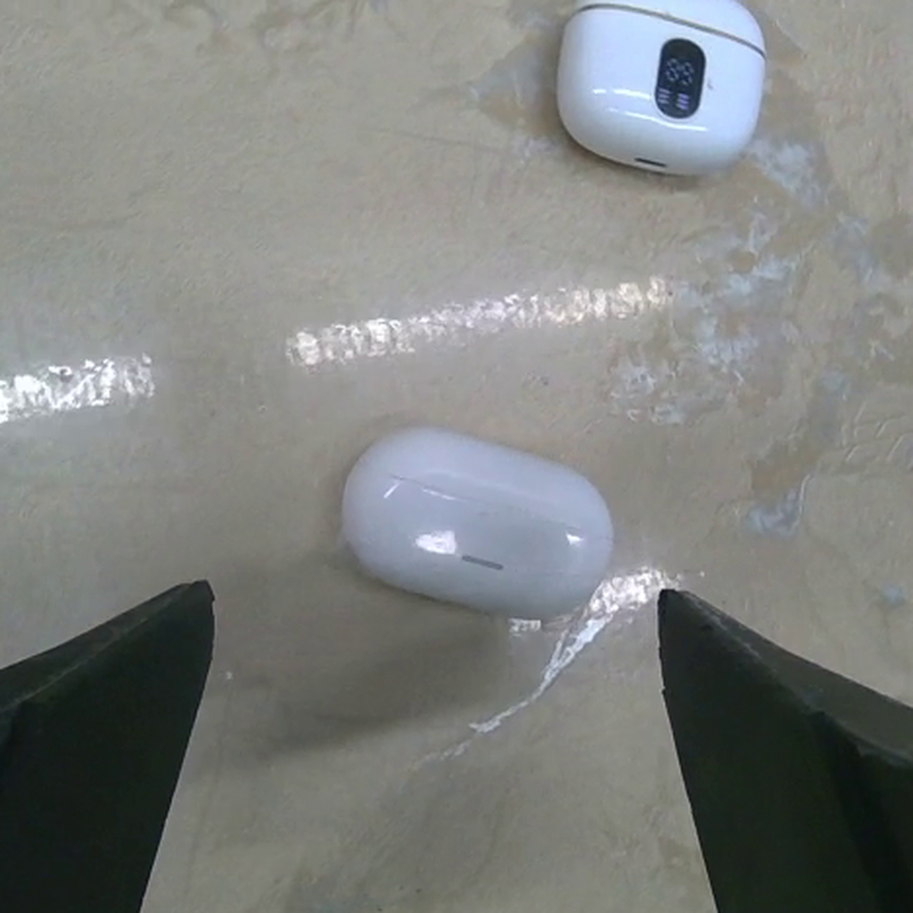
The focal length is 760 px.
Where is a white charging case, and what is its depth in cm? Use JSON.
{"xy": [660, 77], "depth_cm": 18.2}
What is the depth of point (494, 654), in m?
0.202
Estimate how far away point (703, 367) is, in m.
0.212
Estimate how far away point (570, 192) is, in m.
0.202
